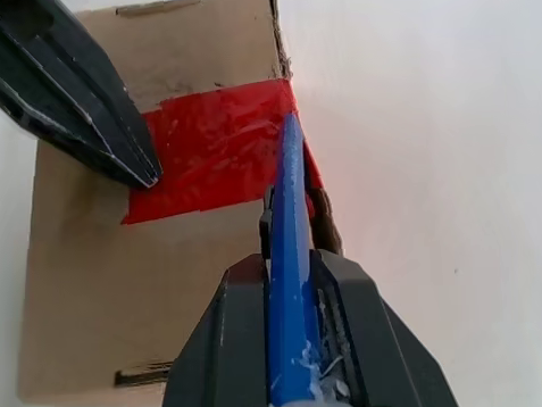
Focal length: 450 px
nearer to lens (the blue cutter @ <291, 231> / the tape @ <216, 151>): blue cutter
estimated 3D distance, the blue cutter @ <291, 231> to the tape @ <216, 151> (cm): 6.7
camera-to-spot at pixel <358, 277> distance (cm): 7.5
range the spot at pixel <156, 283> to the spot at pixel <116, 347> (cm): 1.9
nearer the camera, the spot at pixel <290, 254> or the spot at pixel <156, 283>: spot at pixel <290, 254>
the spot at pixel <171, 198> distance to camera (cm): 13.6
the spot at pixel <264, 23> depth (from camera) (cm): 15.8
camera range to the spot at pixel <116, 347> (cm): 11.2
